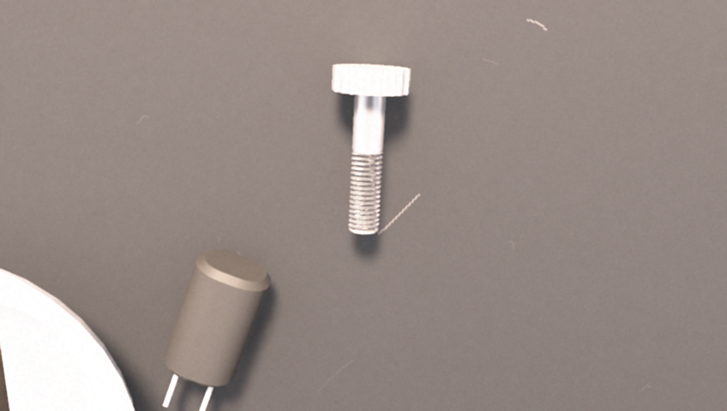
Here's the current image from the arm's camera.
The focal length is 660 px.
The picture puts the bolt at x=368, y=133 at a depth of 20 centimeters.
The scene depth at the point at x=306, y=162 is 22 centimeters.
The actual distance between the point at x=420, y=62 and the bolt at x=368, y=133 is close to 3 centimeters.
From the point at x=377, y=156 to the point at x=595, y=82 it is 8 centimeters.
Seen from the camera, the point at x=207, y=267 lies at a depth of 21 centimeters.
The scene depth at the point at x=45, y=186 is 23 centimeters.
